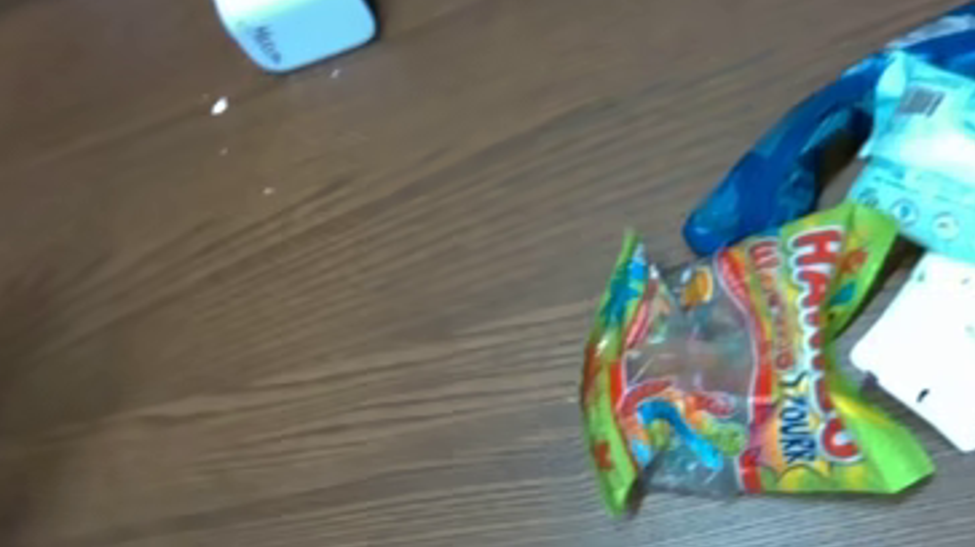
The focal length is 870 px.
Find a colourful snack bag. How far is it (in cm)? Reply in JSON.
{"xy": [729, 414], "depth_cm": 39.5}
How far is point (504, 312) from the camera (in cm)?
48.1
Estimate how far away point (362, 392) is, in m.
0.495
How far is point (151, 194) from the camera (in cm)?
59.4
